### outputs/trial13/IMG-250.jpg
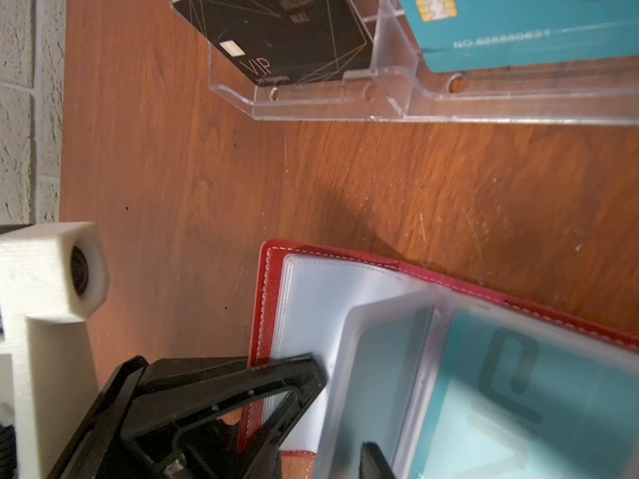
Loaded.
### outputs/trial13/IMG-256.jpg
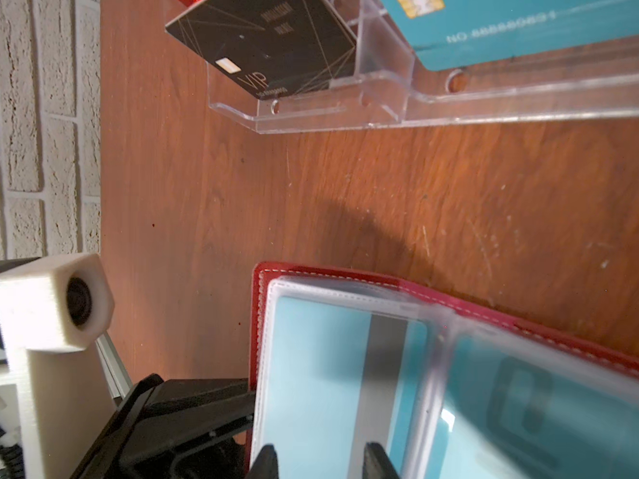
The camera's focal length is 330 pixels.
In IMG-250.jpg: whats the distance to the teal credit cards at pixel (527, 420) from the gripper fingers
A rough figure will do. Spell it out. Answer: Seven centimetres.
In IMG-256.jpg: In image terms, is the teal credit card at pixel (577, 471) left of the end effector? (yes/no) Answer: No.
